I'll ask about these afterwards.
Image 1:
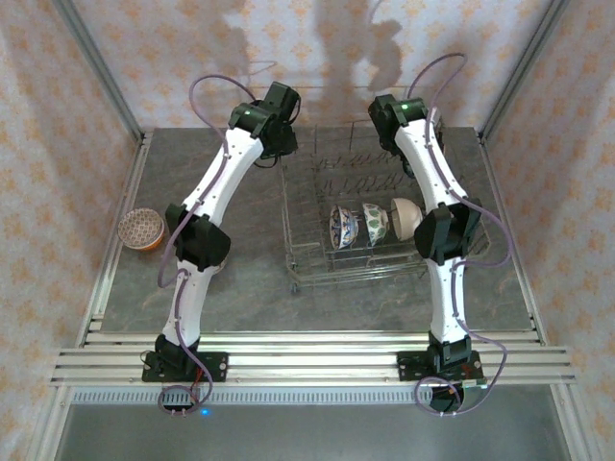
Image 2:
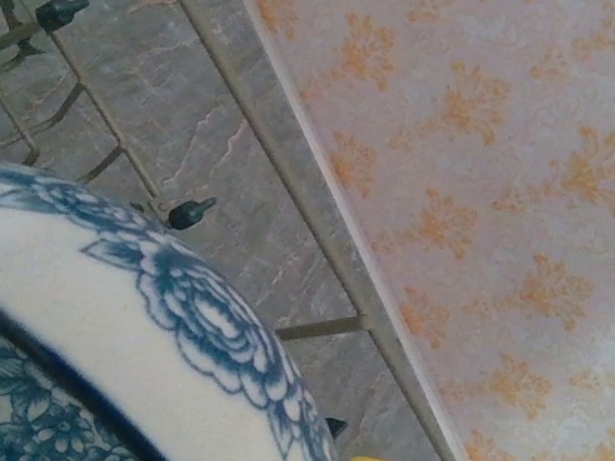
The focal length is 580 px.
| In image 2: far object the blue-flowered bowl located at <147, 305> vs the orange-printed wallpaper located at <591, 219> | orange-printed wallpaper |
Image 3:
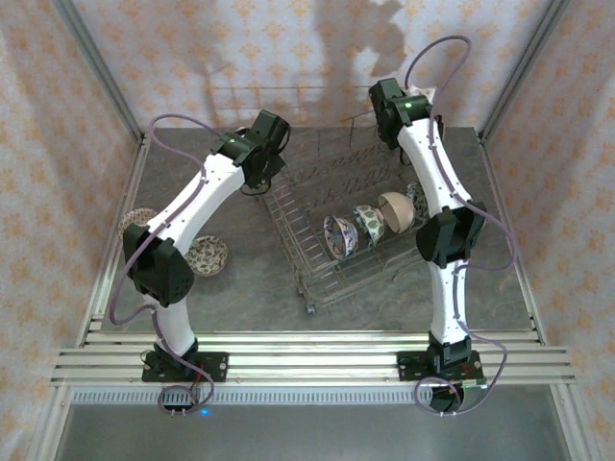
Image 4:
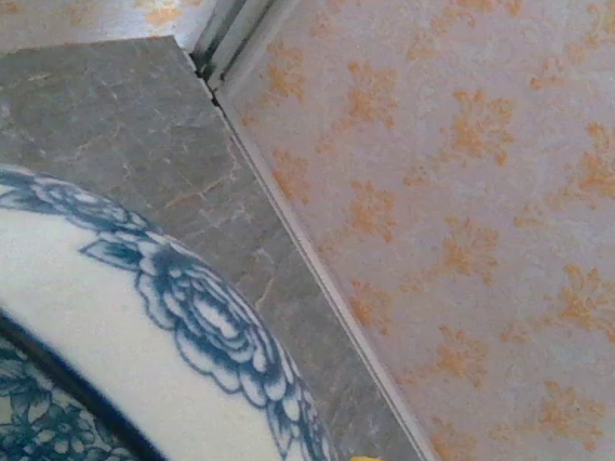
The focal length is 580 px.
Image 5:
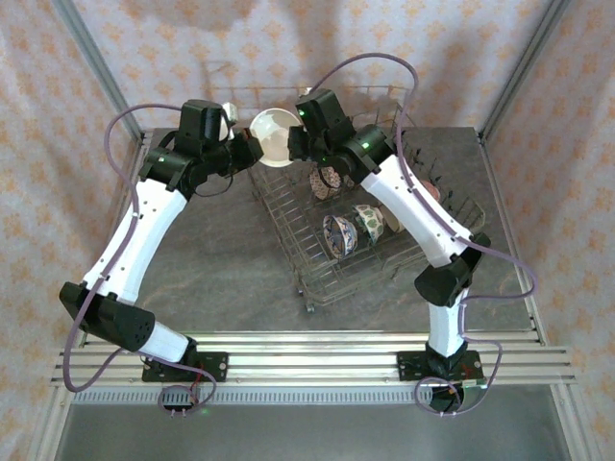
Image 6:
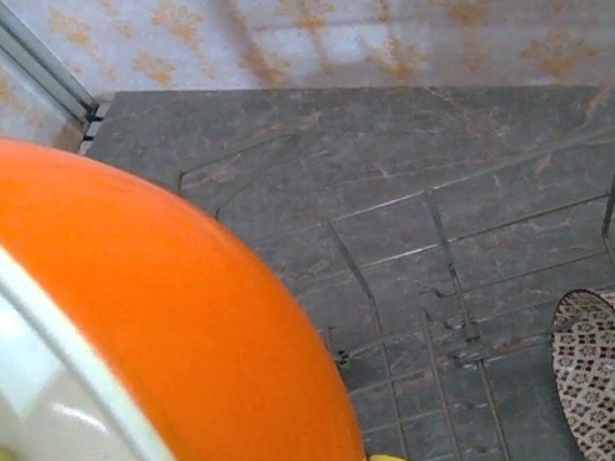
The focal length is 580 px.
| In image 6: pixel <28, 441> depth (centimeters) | 12.5 |
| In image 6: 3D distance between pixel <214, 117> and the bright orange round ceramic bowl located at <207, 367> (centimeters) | 61.7 |
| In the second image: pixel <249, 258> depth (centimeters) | 36.9 |
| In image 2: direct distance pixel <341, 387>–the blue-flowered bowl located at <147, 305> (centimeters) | 34.5 |
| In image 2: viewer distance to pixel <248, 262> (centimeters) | 36.7 |
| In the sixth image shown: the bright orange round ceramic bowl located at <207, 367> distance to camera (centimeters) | 5.9 |
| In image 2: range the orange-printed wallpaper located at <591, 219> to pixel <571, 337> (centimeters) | 9.3 |
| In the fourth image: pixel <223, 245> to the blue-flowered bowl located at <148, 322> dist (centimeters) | 38.0 |
